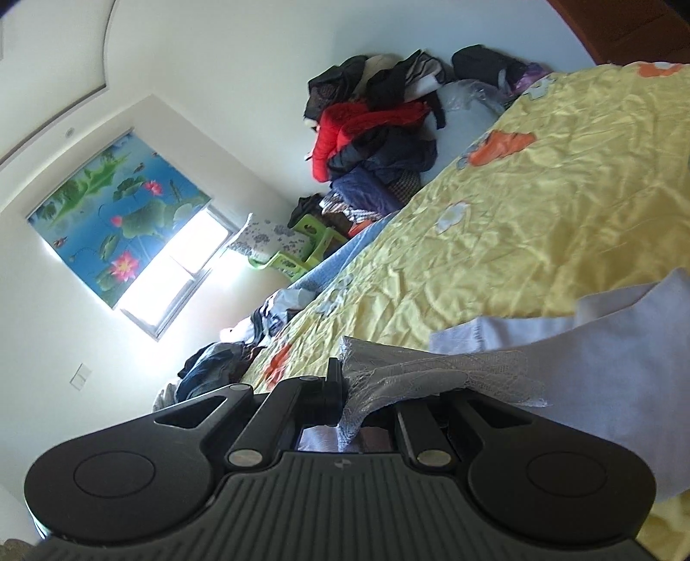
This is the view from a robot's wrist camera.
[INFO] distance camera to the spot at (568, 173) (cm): 25
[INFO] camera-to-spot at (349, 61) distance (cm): 143
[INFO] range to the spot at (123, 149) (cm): 213
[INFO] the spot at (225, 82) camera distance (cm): 207
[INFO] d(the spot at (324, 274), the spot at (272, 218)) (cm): 210
